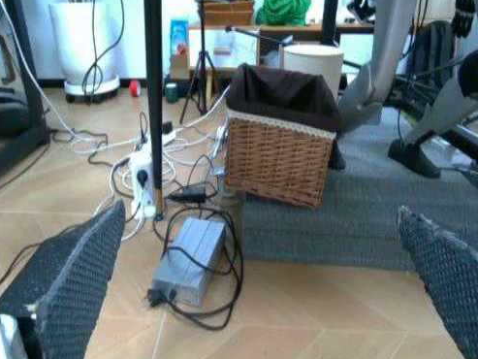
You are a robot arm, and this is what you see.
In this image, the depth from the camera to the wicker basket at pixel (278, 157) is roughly 0.90 m.
